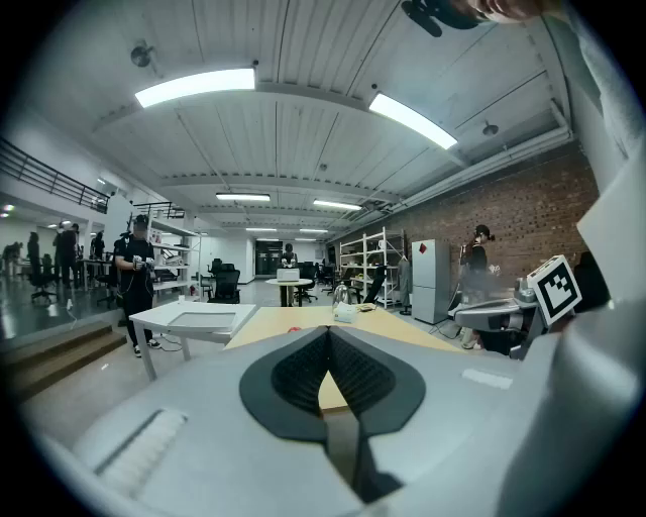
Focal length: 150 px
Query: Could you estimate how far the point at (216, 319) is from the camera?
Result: 79cm
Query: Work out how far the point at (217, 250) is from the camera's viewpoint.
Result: 554cm
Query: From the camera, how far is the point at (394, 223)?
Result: 410cm
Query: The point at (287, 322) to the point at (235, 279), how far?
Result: 241cm
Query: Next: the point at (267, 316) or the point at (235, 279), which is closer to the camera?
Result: The point at (267, 316)
